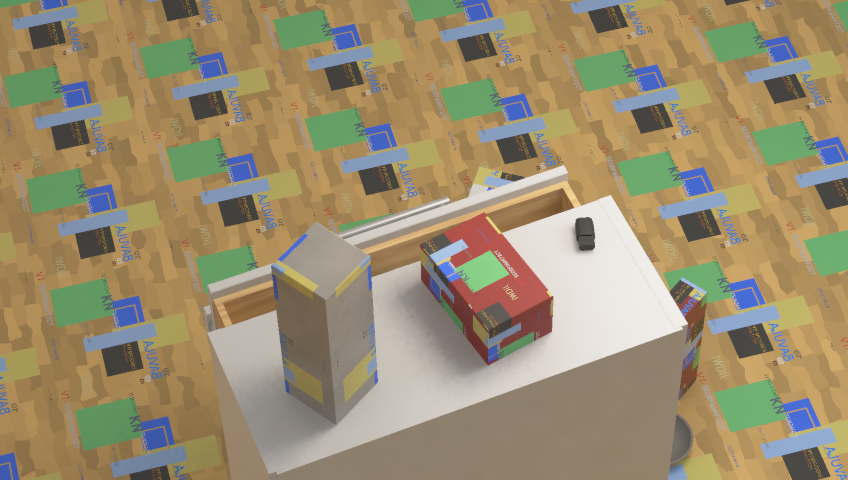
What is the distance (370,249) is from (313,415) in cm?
24.2

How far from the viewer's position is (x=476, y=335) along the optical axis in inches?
91.01

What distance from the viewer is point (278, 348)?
234.1 centimetres

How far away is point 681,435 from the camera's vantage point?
2812 millimetres

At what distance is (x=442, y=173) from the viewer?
3.087m

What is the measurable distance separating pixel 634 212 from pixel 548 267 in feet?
2.171

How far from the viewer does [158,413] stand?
2856 millimetres

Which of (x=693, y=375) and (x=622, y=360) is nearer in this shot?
(x=622, y=360)

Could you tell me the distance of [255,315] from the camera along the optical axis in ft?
8.056

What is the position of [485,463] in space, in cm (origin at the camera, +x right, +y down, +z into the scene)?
(6.5, 23.7, 239.4)

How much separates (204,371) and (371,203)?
1.128ft

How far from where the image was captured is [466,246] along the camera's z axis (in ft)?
7.669

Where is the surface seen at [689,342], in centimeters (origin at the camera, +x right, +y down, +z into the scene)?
(32.5, 12.5, 276.3)

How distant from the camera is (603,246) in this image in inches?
95.05

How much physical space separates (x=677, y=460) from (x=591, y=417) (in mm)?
397

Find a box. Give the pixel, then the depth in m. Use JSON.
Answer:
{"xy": [326, 322], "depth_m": 2.140}

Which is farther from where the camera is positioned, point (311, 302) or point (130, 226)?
point (130, 226)

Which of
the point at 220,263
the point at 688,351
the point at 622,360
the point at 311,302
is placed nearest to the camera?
the point at 311,302
